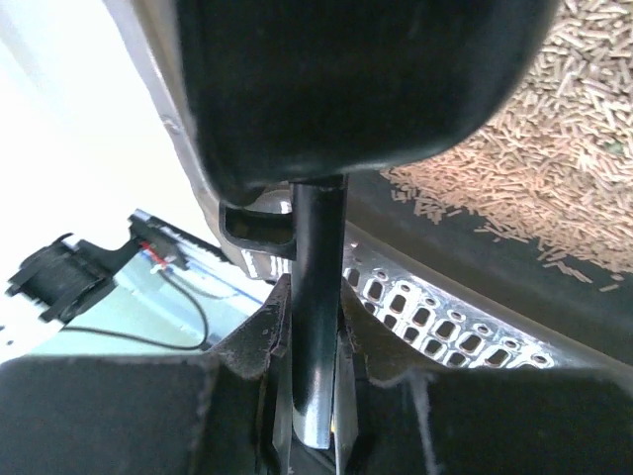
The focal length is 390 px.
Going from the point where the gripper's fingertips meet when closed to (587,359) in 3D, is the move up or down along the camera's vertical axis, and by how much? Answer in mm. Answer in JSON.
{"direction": "down", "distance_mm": 22}

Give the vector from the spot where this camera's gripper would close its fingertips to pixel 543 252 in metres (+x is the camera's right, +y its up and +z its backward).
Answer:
(0.107, 0.010, -0.031)

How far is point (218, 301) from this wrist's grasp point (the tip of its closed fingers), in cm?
46.5

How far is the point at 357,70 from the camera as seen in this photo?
0.151 ft

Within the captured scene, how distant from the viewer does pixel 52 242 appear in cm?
47.5

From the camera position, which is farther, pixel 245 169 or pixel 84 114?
pixel 84 114

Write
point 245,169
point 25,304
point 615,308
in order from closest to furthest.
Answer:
point 245,169, point 615,308, point 25,304

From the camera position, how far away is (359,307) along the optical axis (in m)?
0.12

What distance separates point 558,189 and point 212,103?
0.441 ft

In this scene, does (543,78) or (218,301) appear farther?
(218,301)

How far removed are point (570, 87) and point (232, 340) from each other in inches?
4.44

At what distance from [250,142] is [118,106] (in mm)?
305

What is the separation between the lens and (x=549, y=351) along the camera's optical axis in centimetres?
12.5

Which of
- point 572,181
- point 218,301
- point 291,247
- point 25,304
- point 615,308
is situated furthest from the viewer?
point 218,301

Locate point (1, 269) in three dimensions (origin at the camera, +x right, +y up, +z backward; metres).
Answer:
(-0.358, -0.036, -0.430)

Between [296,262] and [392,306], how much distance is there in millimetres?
71

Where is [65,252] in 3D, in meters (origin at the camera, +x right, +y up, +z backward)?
(-0.310, -0.019, -0.467)

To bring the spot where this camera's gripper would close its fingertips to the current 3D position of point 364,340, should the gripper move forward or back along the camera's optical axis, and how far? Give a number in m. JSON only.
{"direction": "back", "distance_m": 0.059}

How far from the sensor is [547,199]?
14.5cm

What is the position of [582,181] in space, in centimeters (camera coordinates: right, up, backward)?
(8.9, 1.9, -13.0)

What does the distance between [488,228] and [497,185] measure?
0.04 m

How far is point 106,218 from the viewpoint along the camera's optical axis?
506mm

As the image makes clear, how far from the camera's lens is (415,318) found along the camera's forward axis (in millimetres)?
152

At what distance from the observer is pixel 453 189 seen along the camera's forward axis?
174 millimetres

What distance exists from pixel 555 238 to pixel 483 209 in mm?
33

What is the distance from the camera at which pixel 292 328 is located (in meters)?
0.10

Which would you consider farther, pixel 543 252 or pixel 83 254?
pixel 83 254
